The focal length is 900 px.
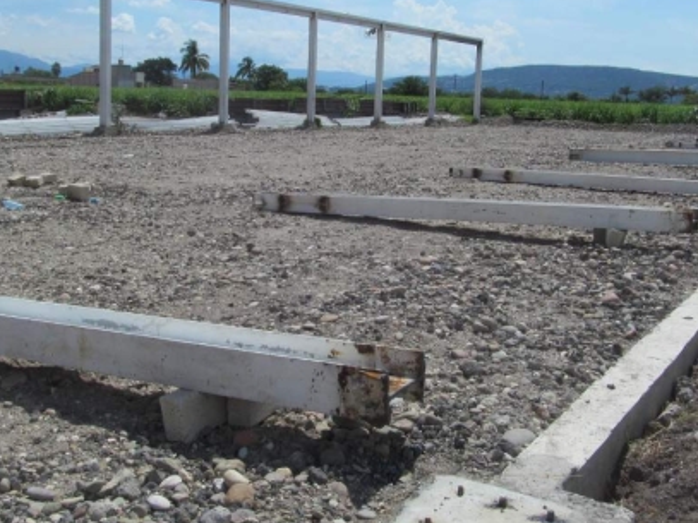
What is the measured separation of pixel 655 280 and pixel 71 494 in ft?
13.1

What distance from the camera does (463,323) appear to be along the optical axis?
168 inches

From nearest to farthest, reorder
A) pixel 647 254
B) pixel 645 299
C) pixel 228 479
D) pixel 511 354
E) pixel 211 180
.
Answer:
1. pixel 228 479
2. pixel 511 354
3. pixel 645 299
4. pixel 647 254
5. pixel 211 180

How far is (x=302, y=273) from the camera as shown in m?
5.17

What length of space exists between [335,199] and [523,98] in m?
42.1

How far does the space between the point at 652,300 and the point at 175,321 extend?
2830 millimetres

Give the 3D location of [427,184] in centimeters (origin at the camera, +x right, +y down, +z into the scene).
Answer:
(89, -87, 1020)

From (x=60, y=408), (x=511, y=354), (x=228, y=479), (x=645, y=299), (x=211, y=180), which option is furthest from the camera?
(x=211, y=180)

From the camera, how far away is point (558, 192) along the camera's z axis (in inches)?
390

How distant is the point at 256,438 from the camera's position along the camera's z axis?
290 cm

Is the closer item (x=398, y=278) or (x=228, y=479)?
(x=228, y=479)

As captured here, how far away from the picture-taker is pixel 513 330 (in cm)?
424

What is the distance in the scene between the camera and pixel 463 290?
4920 millimetres

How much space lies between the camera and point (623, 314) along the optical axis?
4676 millimetres

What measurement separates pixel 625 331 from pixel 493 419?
1.45 m

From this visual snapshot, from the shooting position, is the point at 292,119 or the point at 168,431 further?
the point at 292,119

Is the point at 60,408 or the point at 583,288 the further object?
the point at 583,288

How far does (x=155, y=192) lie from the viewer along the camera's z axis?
333 inches

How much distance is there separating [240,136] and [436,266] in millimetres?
14207

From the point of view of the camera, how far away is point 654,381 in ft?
11.6

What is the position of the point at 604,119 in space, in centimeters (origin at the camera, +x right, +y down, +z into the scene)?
(1002, -560, 3560)

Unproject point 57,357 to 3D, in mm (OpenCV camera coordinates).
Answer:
(-1039, 342, 3190)

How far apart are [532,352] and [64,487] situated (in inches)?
84.8
